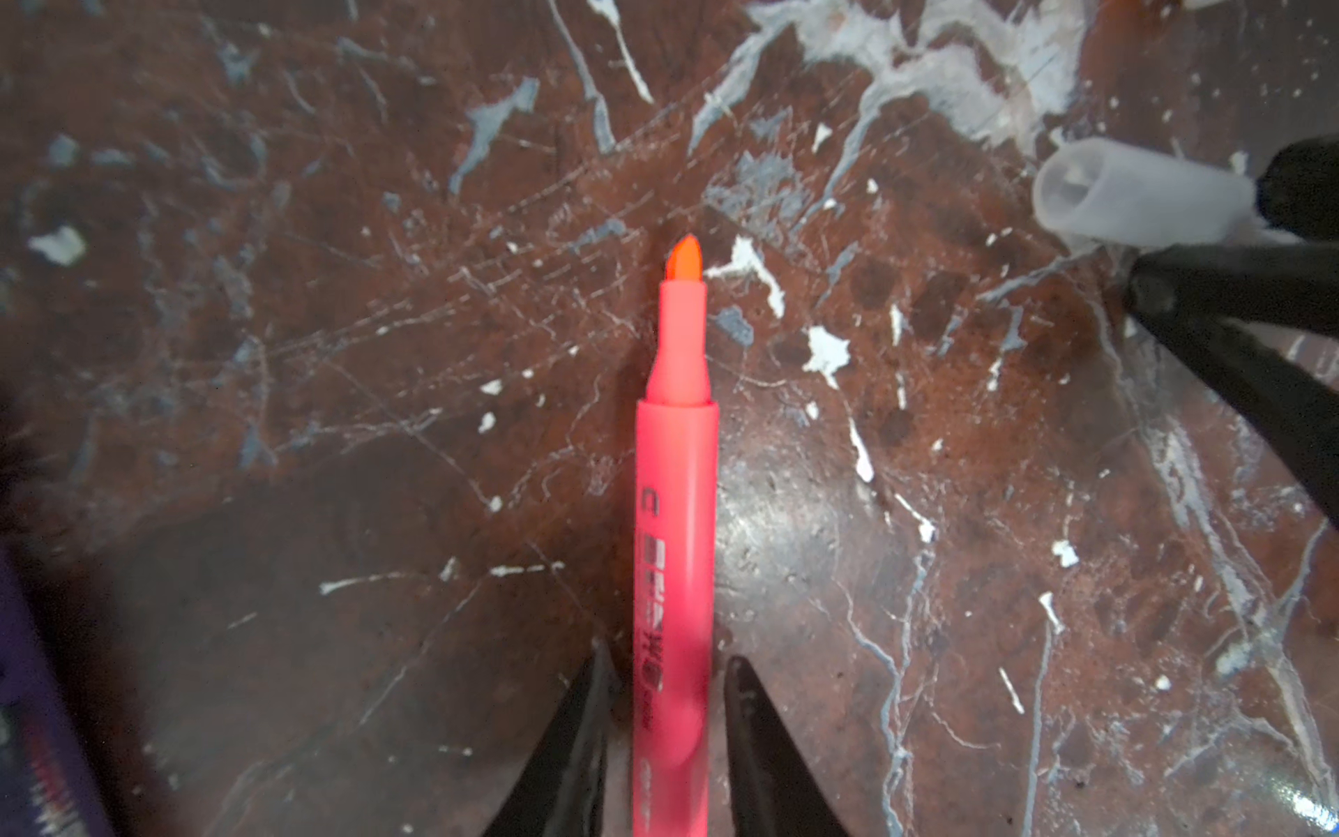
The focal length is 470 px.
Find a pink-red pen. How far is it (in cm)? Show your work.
Pixel: (674, 508)
Edge pixels: (634, 536), (715, 537)
Size in pixels = √((715 − 634)² + (537 − 536)²) = 81 px
Actual size ≈ 1.5 cm
Distance = focal length × actual size / size in pixels = 470 × 1.5 / 81 = 8.7 cm
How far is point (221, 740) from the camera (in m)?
0.086
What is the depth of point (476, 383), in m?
0.085
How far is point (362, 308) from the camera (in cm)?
8.0
